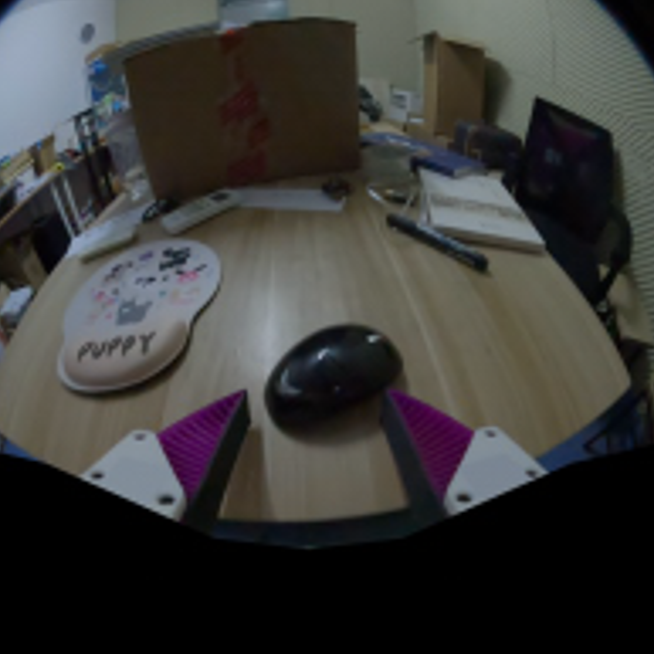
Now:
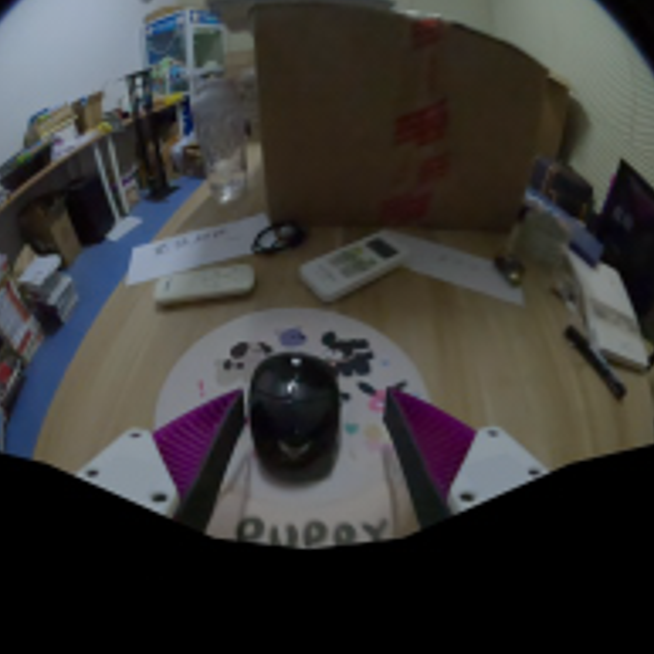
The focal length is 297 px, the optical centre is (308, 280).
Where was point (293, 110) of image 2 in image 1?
[153, 120]
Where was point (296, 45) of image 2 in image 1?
[149, 79]
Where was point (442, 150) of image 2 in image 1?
[261, 118]
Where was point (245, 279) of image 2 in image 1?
[129, 233]
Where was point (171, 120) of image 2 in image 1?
hidden
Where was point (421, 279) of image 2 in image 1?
[248, 210]
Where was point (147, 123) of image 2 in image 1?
[96, 159]
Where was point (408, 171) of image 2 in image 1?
[239, 140]
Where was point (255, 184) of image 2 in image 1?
hidden
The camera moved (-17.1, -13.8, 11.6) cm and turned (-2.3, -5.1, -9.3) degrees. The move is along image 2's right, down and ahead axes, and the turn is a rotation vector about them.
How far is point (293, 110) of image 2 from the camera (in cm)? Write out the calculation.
Match in image 1: (153, 120)
Lens distortion: too large to triangulate
Estimated depth ≈ 31.4 cm
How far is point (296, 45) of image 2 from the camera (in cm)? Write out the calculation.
Match in image 1: (149, 79)
Lens distortion: too large to triangulate
Estimated depth ≈ 25.8 cm
